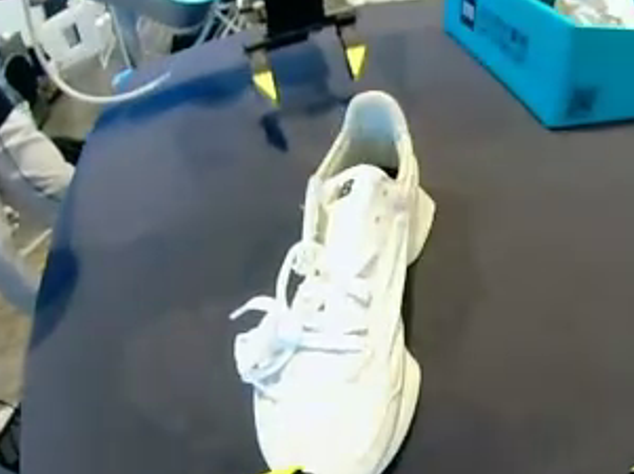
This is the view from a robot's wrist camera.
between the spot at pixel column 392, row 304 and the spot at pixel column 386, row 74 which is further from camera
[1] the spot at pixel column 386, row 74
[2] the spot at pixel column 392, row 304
1
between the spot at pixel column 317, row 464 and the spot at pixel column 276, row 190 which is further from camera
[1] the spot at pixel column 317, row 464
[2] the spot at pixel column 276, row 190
2
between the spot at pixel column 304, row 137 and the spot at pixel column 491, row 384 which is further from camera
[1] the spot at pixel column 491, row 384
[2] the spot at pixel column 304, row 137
2
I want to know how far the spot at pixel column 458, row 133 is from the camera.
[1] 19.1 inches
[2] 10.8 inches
1
